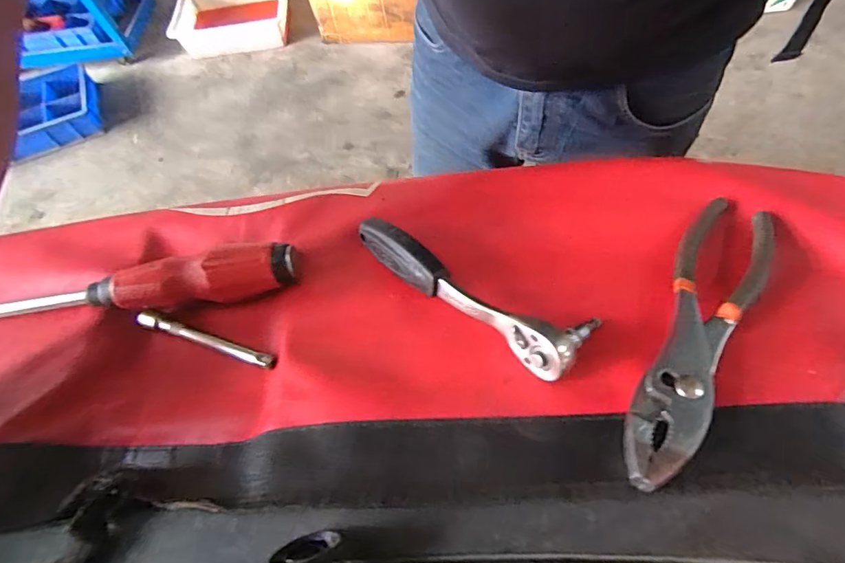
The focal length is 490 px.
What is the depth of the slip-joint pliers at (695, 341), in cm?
26.0
